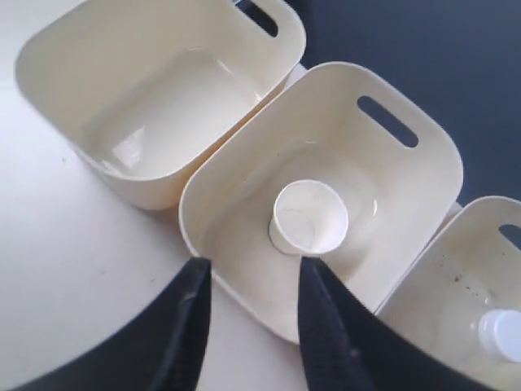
The white cap at x=500, y=325 lies to the gripper's right.
The white paper cup at x=310, y=220 is located 0.36 m from the end effector's fingertips.
In the gripper's forward direction, the gap from the tips to the white cap at x=500, y=325 measures 0.14 m.
